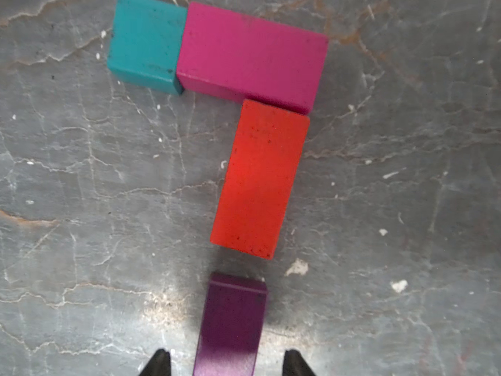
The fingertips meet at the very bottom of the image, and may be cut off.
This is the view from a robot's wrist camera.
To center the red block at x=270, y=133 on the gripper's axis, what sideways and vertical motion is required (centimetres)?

Right: 1.6 centimetres, up: 7.1 centimetres

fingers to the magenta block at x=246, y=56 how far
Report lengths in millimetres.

Approx. 115 millimetres

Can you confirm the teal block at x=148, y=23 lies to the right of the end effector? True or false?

False

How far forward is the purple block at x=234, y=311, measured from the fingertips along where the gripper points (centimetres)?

Approx. 2.2 centimetres

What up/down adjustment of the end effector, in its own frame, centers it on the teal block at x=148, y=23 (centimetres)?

Up: 11.0 centimetres

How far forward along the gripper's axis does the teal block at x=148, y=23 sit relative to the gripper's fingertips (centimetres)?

Approx. 6.6 centimetres

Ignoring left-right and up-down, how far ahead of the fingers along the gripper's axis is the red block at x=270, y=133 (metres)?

Approx. 0.048 metres

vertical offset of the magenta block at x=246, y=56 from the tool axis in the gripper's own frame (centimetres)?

Up: 9.8 centimetres

